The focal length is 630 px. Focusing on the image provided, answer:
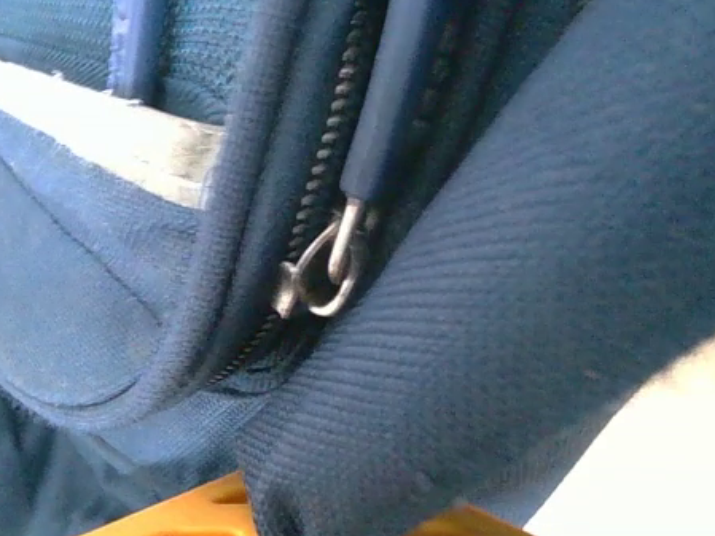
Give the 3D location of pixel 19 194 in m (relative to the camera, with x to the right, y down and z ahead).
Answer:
(-0.072, -0.016, 0.128)

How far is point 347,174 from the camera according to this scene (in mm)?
69

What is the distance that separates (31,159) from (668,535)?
13.9cm

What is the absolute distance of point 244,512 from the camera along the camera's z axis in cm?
7.3

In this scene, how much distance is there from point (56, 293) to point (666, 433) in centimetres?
11.5

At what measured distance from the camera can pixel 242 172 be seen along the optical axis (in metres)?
0.07

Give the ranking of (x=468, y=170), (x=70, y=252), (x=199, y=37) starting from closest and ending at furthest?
(x=468, y=170)
(x=199, y=37)
(x=70, y=252)

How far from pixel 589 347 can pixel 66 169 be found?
0.291 ft

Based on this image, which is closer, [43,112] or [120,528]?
[120,528]

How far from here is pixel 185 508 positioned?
74 millimetres

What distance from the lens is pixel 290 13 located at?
6.3 centimetres

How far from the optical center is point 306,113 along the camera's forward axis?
6.7 centimetres

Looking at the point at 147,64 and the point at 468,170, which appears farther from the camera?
the point at 147,64

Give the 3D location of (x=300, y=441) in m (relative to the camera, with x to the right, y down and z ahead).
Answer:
(-0.006, 0.018, 0.066)

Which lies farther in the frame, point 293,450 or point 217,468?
point 217,468

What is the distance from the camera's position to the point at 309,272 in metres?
0.07

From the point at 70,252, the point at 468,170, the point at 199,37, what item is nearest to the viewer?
the point at 468,170

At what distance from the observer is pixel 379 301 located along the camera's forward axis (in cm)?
6.2

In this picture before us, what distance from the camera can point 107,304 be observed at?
3.90 inches

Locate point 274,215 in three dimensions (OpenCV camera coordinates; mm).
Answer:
(-9, -6, 70)

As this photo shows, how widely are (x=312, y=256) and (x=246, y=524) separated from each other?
3.2cm
